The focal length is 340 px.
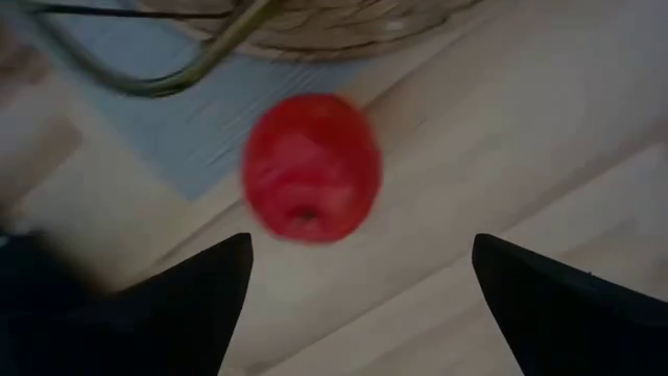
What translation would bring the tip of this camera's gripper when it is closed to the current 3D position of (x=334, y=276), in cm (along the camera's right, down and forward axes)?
(-1.1, 4.9, 16.3)

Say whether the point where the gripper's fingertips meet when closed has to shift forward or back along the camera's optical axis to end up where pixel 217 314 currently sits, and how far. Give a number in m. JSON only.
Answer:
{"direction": "back", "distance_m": 0.029}

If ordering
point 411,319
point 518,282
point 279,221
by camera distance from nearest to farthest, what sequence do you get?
point 518,282
point 279,221
point 411,319

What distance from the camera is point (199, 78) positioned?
21.2 cm

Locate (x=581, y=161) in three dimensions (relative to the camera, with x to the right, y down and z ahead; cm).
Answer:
(17.6, -2.1, 23.9)

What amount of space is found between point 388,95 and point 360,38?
0.041 m

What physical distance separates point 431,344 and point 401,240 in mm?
113

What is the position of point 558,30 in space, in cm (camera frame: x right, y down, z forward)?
(13.8, -9.9, 20.7)

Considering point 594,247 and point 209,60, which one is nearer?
point 209,60

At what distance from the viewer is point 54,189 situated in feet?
0.783

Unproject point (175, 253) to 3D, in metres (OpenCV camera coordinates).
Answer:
(-0.124, 0.048, 0.261)

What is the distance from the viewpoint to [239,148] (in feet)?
0.757

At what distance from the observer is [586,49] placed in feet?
0.693

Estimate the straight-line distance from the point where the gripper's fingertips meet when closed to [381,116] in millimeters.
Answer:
135

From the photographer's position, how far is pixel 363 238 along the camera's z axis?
26.0 cm

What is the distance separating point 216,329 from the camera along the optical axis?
3.18 inches

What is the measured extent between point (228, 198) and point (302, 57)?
111 millimetres

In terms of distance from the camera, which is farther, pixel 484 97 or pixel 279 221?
pixel 484 97

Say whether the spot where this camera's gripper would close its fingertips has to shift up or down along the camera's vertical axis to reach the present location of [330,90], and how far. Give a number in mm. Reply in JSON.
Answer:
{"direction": "up", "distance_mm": 84}

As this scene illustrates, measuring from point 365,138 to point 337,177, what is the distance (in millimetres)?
28

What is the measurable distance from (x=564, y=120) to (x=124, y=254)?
1.099 ft

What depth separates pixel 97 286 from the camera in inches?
10.65

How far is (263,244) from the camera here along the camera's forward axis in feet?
0.852

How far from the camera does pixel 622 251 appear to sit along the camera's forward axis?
0.269m

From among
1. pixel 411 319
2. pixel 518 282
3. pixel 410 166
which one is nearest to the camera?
pixel 518 282

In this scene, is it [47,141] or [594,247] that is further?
[594,247]

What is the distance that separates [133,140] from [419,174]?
0.649 ft
